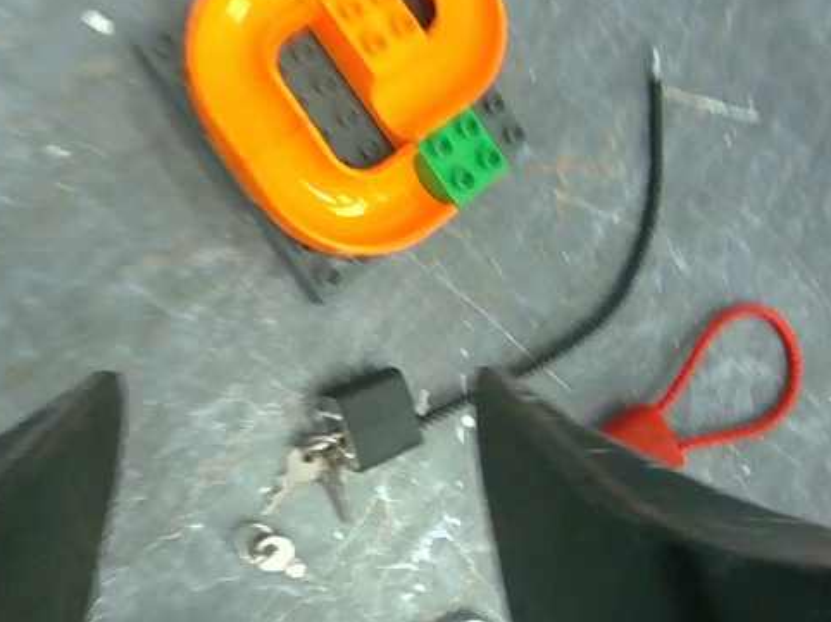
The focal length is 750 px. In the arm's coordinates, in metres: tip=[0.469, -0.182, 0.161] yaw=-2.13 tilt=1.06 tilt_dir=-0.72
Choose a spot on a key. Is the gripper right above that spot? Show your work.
Key: at (307, 466)
Going straight down, the gripper lands at: (193, 400)
Offset right in the image ≈ 0.046 m
Offset up in the image ≈ -0.026 m
Image right, in the arm's axes = (cos(yaw), sin(yaw)) = (cos(-2.13), sin(-2.13)) = (-0.531, -0.848)
Image up, in the arm's axes = (-sin(yaw), cos(yaw)) = (0.848, -0.531)
Move = offset right × image right + offset up × image up = 0.046 × (-0.531, -0.848) + (-0.026) × (0.848, -0.531) = (-0.046, -0.025) m
Goal = tip + move = (0.469, -0.182) + (-0.046, -0.025) = (0.423, -0.207) m
Length of the move = √((-0.046)² + (-0.025)²) = 0.052 m
Lined up (within 0.02 m)? 0.052 ≥ 0.02, so no
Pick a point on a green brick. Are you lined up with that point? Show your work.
Green brick: at (459, 154)
Going straight down, the gripper lands at: (193, 400)
Offset right in the image ≈ 0.101 m
Offset up in the image ≈ 0.099 m
Image right, in the arm's axes = (cos(yaw), sin(yaw)) = (cos(-2.13), sin(-2.13)) = (-0.531, -0.848)
Image up, in the arm's axes = (-sin(yaw), cos(yaw)) = (0.848, -0.531)
Move = offset right × image right + offset up × image up = 0.101 × (-0.531, -0.848) + 0.099 × (0.848, -0.531) = (0.030, -0.138) m
Goal = tip + move = (0.469, -0.182) + (0.030, -0.138) = (0.499, -0.320) m
Length of the move = √(0.030² + (-0.138)²) = 0.141 m
Lined up (within 0.02 m)? 0.141 ≥ 0.02, so no
